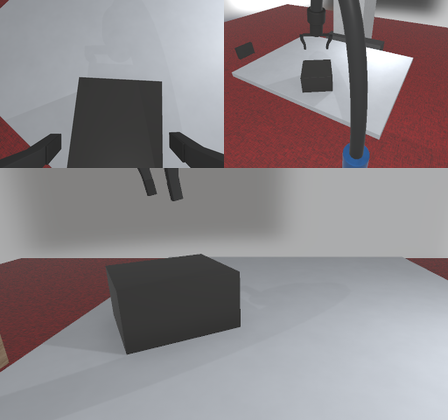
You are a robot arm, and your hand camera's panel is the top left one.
Please give distance of the box at column 116, row 124 from the spot at pixel column 12, row 72. Use cm. Digits only. 32.5
Please give distance of the spot at pixel column 176, row 25 from the spot at pixel column 11, row 10. Use cm. Digits only. 49.1
Please give distance of the spot at pixel column 15, row 87 from the spot at pixel column 14, row 30. Use cm. Digits only. 17.1
Please give distance of the spot at pixel column 83, row 69 from the spot at pixel column 24, row 138. Use cm. Digits only. 21.6
